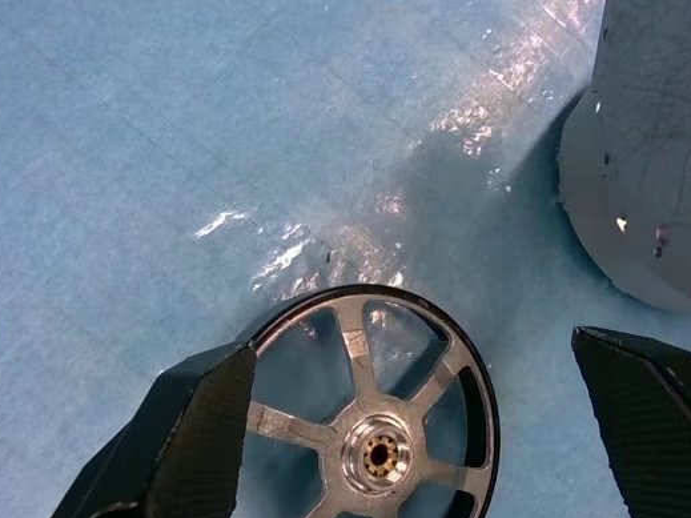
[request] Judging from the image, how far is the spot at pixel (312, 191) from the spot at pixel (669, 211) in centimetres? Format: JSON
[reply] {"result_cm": 9.4}
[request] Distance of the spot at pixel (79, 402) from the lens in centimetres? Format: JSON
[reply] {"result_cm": 14.3}
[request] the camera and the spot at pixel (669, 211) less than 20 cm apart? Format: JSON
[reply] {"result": true}
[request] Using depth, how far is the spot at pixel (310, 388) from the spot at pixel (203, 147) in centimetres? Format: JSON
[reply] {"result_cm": 7.7}
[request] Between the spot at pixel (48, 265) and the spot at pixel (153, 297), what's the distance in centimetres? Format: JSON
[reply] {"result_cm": 2.9}
